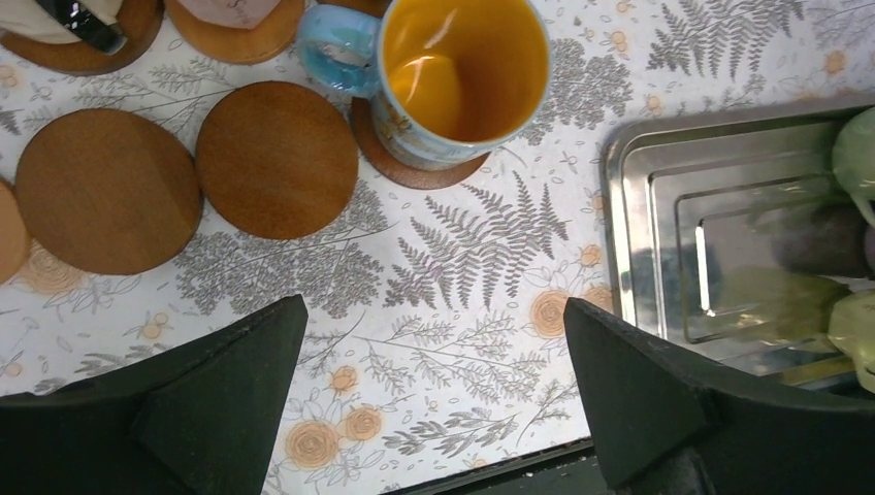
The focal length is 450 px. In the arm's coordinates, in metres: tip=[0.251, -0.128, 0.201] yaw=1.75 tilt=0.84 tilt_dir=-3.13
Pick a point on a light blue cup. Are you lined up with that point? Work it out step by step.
Light blue cup: at (335, 26)
Where the gripper would land if it went straight down: (390, 264)
Error right in the picture ≈ -0.035 m
Error up in the picture ≈ 0.123 m
Picture right, in the arm's axes = (cos(yaw), sin(yaw)) = (cos(1.75), sin(1.75)) = (-0.178, 0.984)
Picture up, in the arm's axes = (-sin(yaw), cos(yaw)) = (-0.984, -0.178)
Move = error right · picture right + error up · picture up = -0.035 · (-0.178, 0.984) + 0.123 · (-0.984, -0.178) = (-0.115, -0.056) m
Goal = tip + move = (0.251, -0.128) + (-0.115, -0.056) = (0.136, -0.184) m
Distance to move = √((-0.115)² + (-0.056)²) = 0.128 m
Lined up (within 0.02 m)? 0.128 ≥ 0.02, so no
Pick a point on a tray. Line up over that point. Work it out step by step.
Tray: at (718, 177)
Where the gripper would land if it went straight down: (390, 264)
Error right in the picture ≈ 0.281 m
Error up in the picture ≈ 0.071 m
Picture right, in the arm's axes = (cos(yaw), sin(yaw)) = (cos(1.75), sin(1.75)) = (-0.178, 0.984)
Picture up, in the arm's axes = (-sin(yaw), cos(yaw)) = (-0.984, -0.178)
Move = error right · picture right + error up · picture up = 0.281 · (-0.178, 0.984) + 0.071 · (-0.984, -0.178) = (-0.120, 0.264) m
Goal = tip + move = (0.251, -0.128) + (-0.120, 0.264) = (0.131, 0.136) m
Distance to move = √((-0.120)² + 0.264²) = 0.290 m
Lined up before the move (within 0.02 m)? 0.290 ≥ 0.02, so no
